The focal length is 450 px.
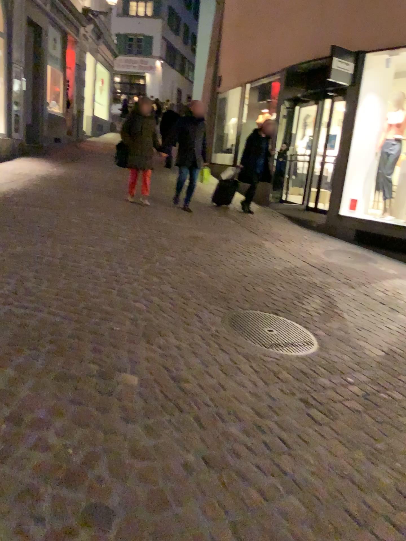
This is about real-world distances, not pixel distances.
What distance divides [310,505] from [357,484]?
0.98 ft

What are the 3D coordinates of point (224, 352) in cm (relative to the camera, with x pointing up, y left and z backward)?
(-55, -14, -276)

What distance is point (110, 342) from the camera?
8.41ft

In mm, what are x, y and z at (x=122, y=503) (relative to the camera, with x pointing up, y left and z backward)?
(-811, 271, -1520)

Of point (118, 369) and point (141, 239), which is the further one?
point (141, 239)

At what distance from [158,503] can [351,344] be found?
2.21m

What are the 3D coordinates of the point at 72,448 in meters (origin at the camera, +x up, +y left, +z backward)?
(-0.70, 0.50, -1.70)

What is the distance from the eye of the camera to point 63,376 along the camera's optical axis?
84.4 inches

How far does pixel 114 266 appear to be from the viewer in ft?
12.7

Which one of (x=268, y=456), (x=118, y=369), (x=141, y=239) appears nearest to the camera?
(x=268, y=456)

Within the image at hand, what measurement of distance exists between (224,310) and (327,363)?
0.88m

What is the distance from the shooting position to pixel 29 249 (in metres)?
3.86

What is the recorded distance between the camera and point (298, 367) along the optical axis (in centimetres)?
278

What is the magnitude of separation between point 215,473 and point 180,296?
1.89 metres

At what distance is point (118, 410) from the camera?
1.98 meters

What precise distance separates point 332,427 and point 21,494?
58.0 inches

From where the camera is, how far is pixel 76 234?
4.57 metres

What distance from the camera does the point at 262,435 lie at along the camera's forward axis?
6.72 ft

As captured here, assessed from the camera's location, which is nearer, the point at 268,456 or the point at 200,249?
the point at 268,456

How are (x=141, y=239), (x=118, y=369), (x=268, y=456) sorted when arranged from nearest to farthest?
1. (x=268, y=456)
2. (x=118, y=369)
3. (x=141, y=239)

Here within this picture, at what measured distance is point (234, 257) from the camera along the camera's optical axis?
16.3ft

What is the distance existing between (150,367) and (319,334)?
5.09 feet
